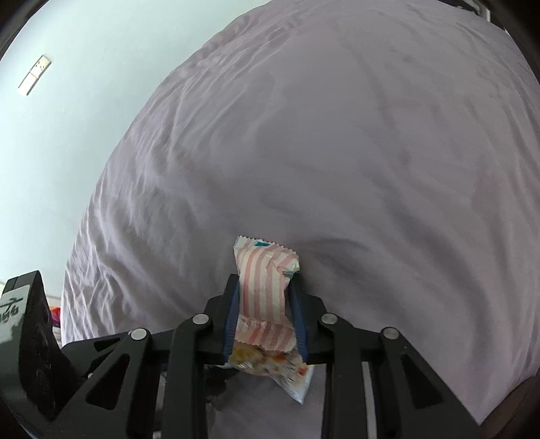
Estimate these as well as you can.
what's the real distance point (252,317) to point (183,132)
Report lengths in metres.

approx. 0.197 m

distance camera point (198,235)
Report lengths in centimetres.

approx. 14.7 cm

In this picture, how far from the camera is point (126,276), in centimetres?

approx. 17.4 cm

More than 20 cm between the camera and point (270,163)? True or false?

false

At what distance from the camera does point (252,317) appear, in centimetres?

approx. 10.5 cm

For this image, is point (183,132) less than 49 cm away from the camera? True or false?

true

